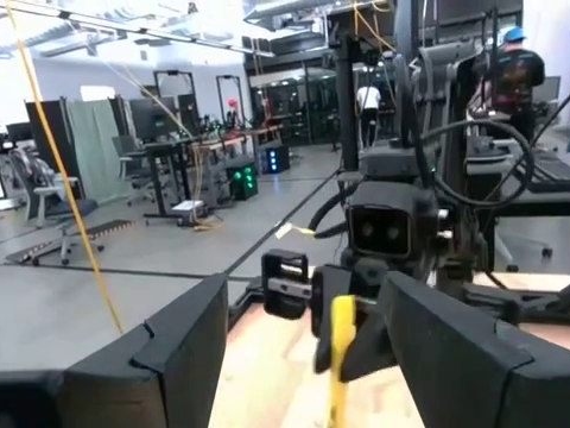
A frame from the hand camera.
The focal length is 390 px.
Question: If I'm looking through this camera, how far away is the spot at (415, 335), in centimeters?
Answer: I'd estimate 8.8 centimeters.

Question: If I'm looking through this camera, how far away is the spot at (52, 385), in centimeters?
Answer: I'd estimate 3.4 centimeters.

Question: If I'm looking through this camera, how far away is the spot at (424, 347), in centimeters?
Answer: I'd estimate 8.4 centimeters.

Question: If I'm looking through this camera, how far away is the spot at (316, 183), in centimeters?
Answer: I'd estimate 607.2 centimeters.

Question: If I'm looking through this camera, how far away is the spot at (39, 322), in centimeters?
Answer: I'd estimate 263.0 centimeters.

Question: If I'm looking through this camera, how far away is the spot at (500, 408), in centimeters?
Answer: I'd estimate 6.2 centimeters.

